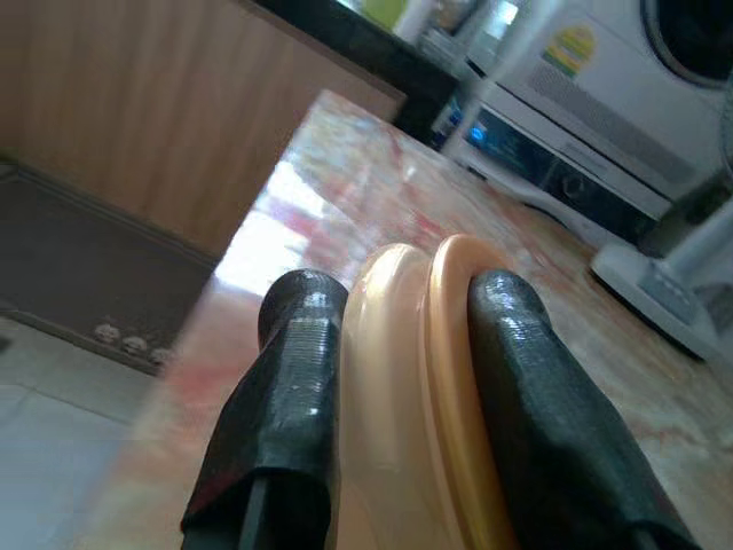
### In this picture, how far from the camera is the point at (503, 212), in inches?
Estimated at 31.3 in.

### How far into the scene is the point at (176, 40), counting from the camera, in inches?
Maybe 41.6 in.

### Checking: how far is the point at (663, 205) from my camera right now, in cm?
About 112.8 cm from the camera.

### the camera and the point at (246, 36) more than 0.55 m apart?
yes

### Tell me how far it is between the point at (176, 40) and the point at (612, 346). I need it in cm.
roughly 108.6 cm

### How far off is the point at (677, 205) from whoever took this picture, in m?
About 1.122 m.

